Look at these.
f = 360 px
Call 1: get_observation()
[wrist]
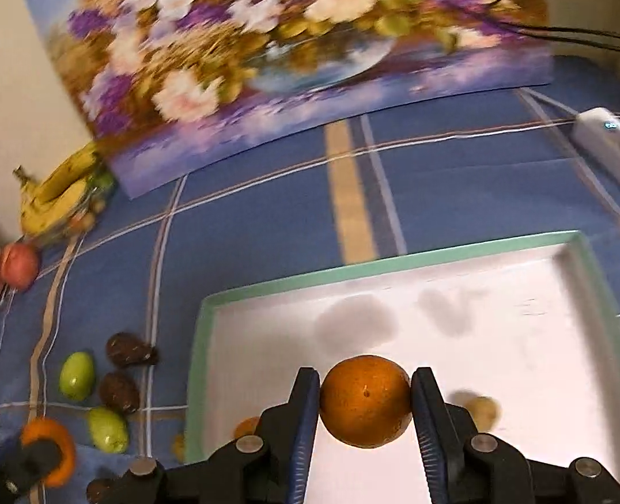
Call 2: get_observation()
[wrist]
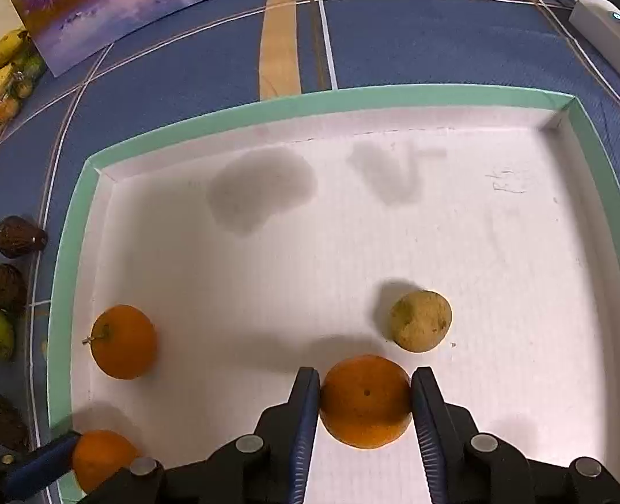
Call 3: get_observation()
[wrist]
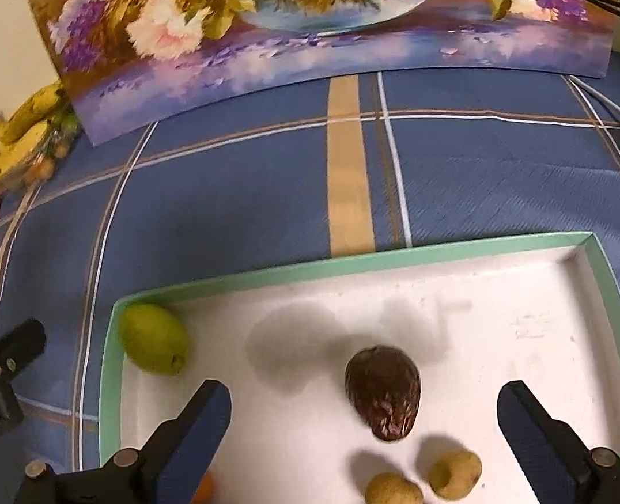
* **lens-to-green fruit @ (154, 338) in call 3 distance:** 17.5 cm
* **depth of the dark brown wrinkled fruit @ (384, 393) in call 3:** 14.0 cm
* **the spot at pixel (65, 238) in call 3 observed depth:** 28.9 cm
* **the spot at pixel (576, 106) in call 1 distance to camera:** 30.4 cm
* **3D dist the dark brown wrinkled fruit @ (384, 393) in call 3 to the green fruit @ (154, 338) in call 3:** 12.3 cm
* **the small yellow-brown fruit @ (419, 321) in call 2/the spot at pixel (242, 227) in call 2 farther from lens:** The spot at pixel (242, 227) in call 2
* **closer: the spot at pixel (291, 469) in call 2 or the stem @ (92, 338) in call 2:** The spot at pixel (291, 469) in call 2
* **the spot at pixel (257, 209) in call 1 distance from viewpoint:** 34.6 cm
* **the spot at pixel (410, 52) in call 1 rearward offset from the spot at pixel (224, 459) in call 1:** 26.5 cm
